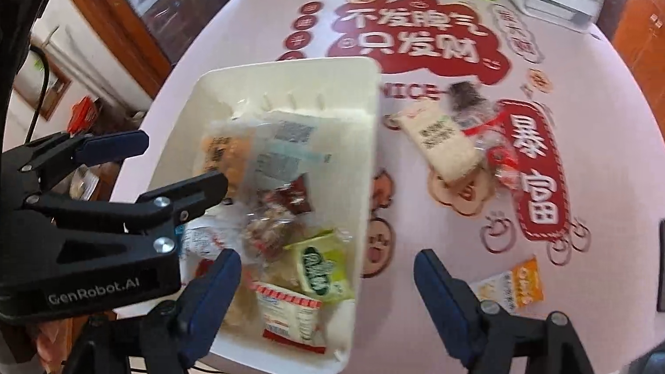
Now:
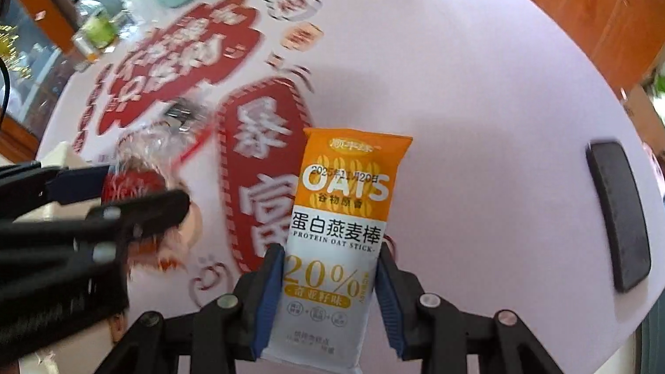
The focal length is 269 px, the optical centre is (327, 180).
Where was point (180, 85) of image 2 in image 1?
[446, 66]
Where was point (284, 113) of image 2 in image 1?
[541, 133]
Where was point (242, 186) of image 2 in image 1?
[522, 171]
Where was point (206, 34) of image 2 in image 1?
[452, 30]
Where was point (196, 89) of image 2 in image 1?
[469, 80]
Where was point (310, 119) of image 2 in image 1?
[555, 145]
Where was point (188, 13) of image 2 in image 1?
out of view
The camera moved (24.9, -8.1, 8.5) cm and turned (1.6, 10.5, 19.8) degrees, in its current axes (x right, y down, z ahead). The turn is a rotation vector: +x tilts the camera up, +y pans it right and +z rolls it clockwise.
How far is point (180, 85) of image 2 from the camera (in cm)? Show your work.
Same point in image 1: (446, 66)
Lens distortion: too large to triangulate
Depth by eye ≈ 31.0 cm
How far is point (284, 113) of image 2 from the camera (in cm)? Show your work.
Same point in image 1: (541, 133)
Lens distortion: too large to triangulate
Depth by eye ≈ 25.3 cm
